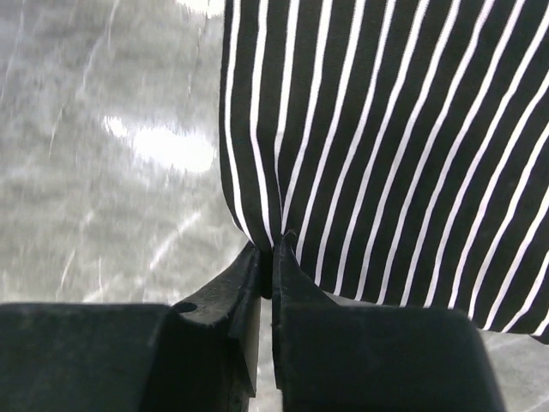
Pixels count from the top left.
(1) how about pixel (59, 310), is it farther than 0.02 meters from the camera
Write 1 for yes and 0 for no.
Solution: 1
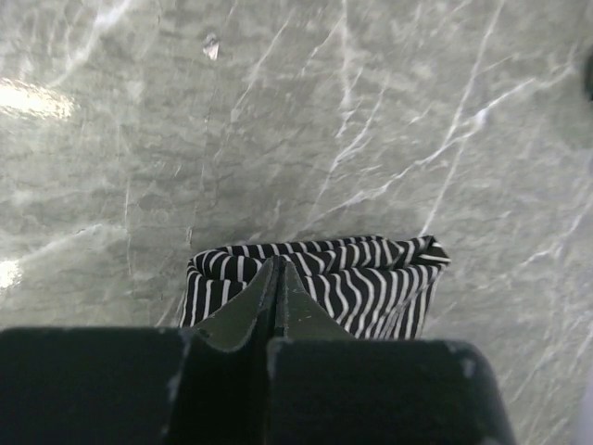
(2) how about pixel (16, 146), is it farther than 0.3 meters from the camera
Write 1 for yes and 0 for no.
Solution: 0
